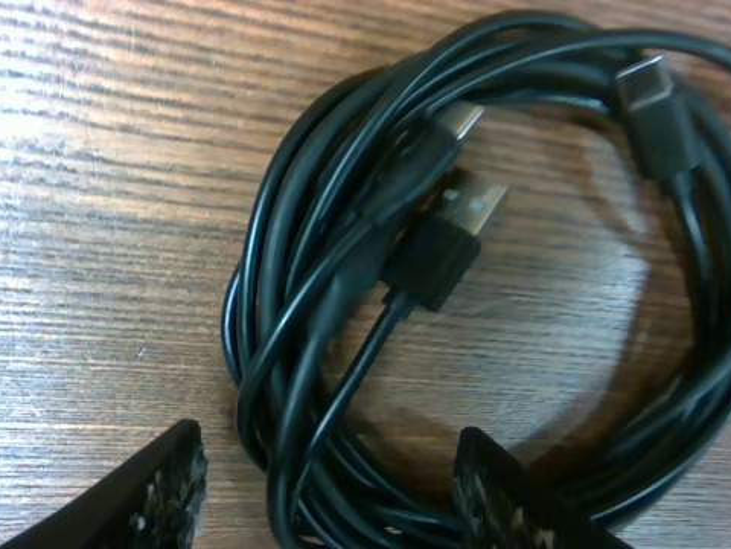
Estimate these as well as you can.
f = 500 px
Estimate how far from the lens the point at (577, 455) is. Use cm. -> 13.4
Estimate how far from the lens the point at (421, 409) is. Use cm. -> 11.9
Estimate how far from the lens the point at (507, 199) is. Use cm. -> 11.2
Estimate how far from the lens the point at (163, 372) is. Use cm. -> 10.2
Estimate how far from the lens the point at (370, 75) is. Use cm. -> 9.5
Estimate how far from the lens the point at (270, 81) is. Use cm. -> 9.4
